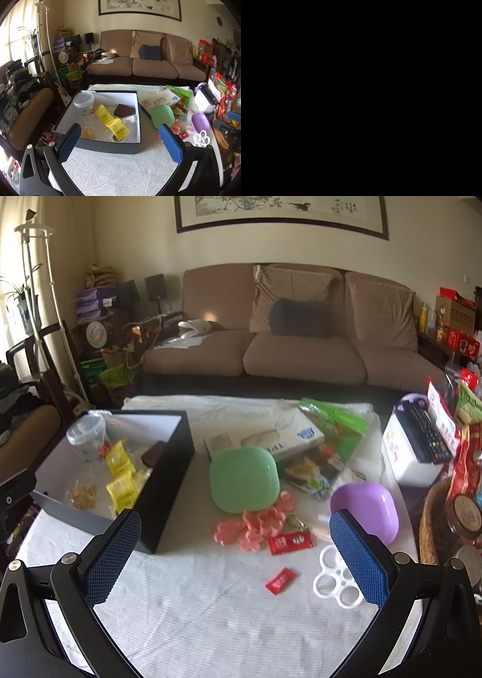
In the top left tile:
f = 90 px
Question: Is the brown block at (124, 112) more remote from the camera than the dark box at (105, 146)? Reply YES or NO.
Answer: YES

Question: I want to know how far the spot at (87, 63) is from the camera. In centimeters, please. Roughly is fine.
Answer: 119 centimeters or so.

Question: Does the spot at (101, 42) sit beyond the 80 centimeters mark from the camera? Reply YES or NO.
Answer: YES

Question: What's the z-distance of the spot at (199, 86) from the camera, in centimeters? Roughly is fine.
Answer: About 53 centimeters from the camera.

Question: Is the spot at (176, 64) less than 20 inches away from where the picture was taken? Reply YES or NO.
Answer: NO

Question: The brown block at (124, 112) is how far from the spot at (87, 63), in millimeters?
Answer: Around 1027 millimeters, point to point.

